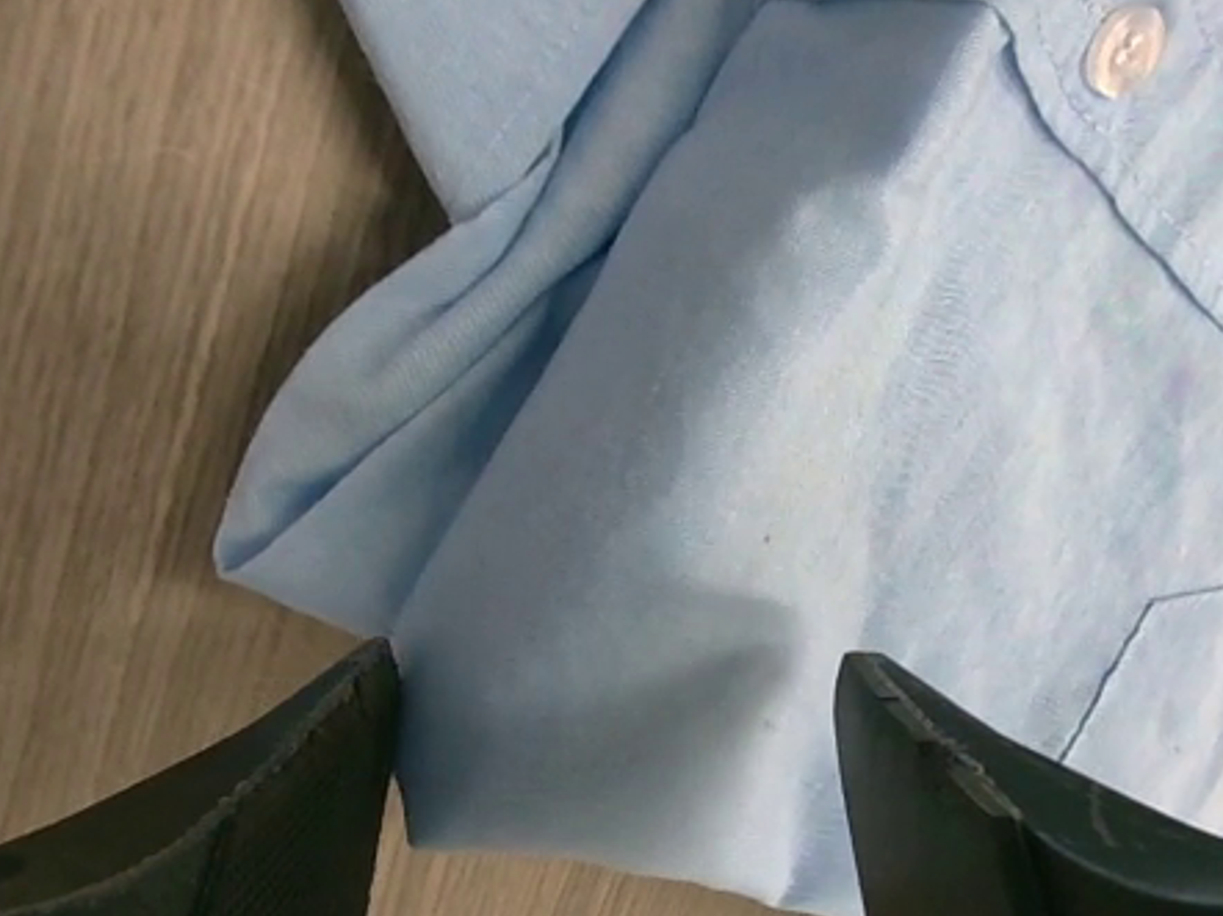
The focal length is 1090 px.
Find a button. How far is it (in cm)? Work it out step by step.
Position in the image: (1122, 48)
Edges: (1102, 96), (1147, 7)
Span in the image = sqrt((1147 - 1102)^2 + (96 - 7)^2) = 100 px
Physical span ≈ 1.3 cm
Distance from the camera = focal length * physical span / span in the image = 1090 * 1.3 / 100 = 14.2 cm
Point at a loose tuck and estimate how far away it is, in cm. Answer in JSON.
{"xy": [330, 516], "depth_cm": 15.4}
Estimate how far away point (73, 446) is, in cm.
15.2
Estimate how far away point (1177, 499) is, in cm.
18.6
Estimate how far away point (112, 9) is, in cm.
13.7
